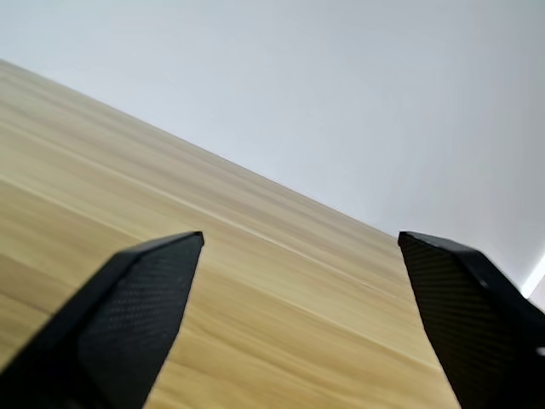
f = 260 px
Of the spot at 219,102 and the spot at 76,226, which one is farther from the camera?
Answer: spot at 219,102
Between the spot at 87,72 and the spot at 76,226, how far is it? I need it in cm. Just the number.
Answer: 48.3
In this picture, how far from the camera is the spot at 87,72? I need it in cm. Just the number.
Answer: 52.9
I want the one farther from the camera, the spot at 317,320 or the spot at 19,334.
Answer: spot at 317,320
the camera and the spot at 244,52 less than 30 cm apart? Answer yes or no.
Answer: No.
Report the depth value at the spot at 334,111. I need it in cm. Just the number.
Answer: 53.6
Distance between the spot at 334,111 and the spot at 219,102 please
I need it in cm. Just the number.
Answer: 24.0
